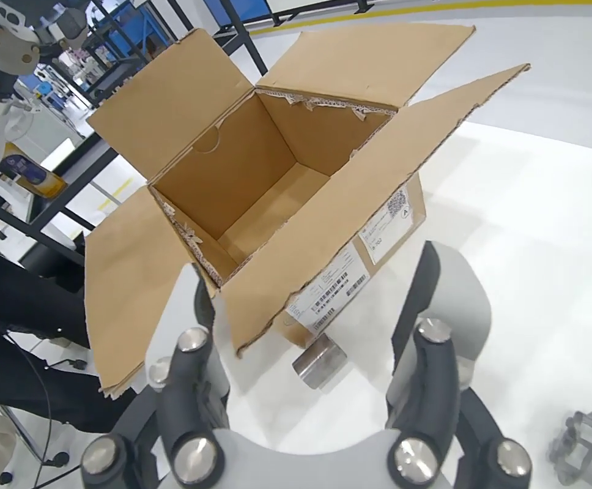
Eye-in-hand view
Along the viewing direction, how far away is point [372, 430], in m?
0.280

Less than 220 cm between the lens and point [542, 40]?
yes

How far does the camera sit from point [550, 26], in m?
1.366

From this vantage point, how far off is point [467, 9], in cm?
184.0

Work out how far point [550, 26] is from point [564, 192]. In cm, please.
186.2

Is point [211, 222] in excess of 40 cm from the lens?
yes

